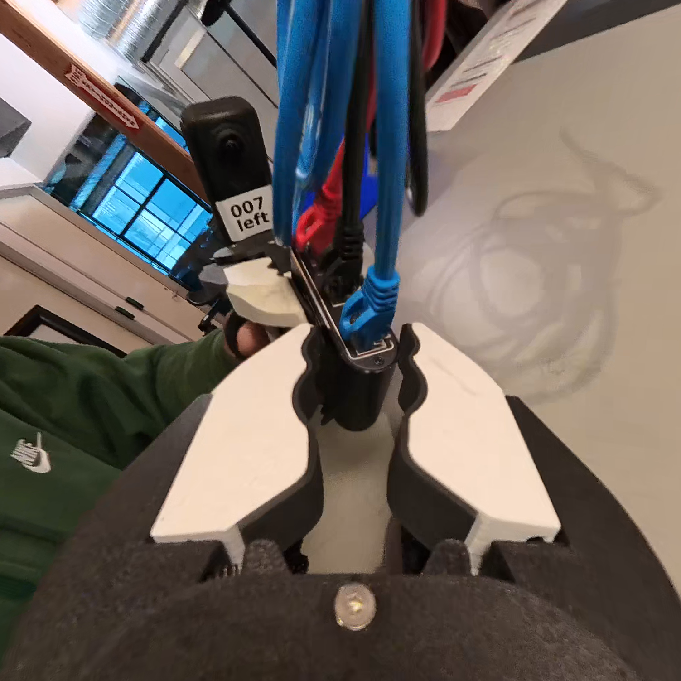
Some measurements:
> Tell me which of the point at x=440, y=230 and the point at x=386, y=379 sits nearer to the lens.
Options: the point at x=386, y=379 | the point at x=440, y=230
the point at x=386, y=379
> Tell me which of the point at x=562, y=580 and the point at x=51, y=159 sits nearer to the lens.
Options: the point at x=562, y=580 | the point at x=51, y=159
the point at x=562, y=580
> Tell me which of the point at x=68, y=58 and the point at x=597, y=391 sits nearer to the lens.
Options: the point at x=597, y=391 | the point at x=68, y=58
the point at x=597, y=391
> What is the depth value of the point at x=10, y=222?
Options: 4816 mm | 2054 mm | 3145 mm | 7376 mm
3145 mm
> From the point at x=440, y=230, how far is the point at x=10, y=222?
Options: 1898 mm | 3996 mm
3996 mm
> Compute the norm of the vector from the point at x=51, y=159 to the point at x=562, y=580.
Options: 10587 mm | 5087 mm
5087 mm
